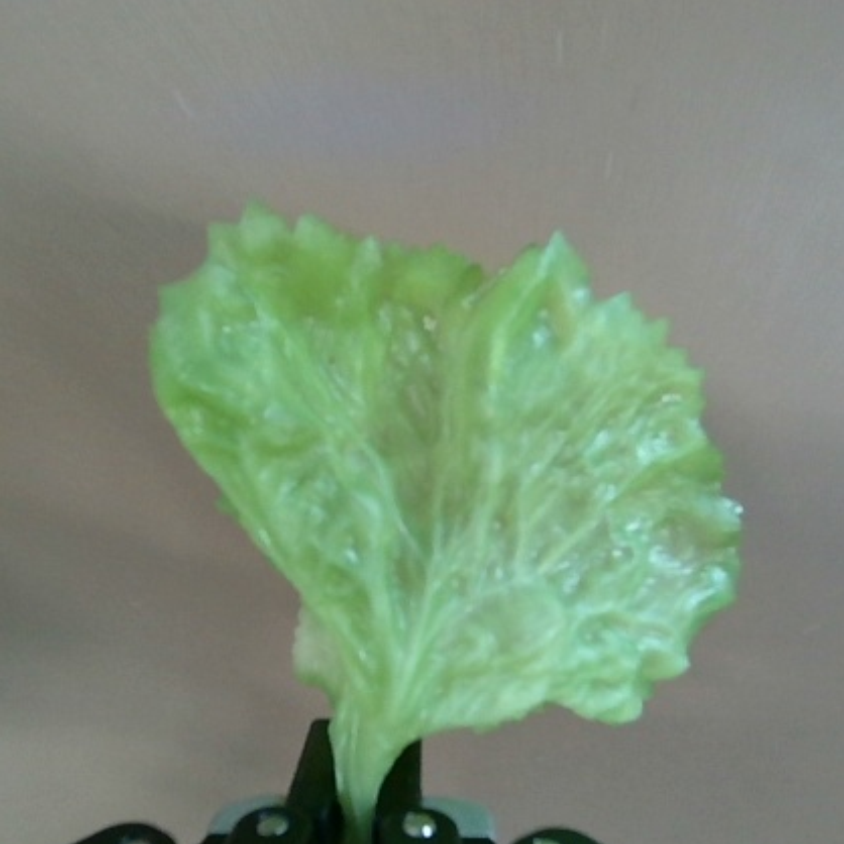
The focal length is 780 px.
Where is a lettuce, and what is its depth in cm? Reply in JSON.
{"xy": [463, 453], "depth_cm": 12.7}
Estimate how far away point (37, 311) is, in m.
0.179
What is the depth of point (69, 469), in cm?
19.0
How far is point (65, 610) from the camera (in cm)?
20.3
